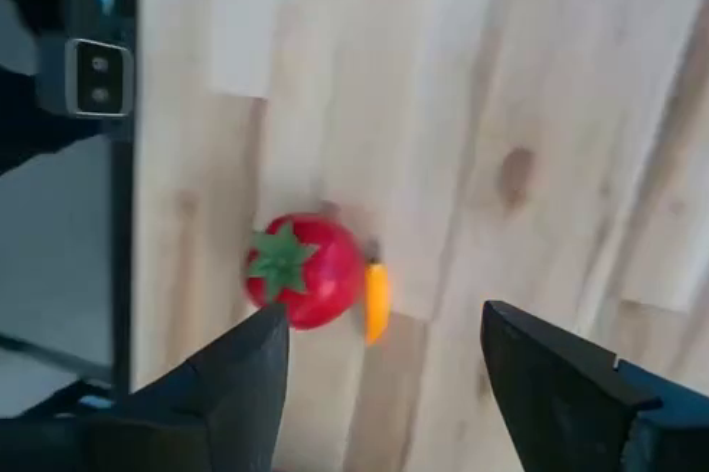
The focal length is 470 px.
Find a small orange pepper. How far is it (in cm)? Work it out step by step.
Position in the image: (375, 301)
Endpoints: (377, 248), (377, 340)
Size in the image = 340 - 248 = 92 px
Real size ≈ 6.0 cm
Depth = focal length * real size / size in the image = 470 * 6.0 / 92 = 30.7 cm
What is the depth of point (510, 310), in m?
0.100
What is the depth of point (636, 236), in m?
0.257
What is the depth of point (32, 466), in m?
0.036
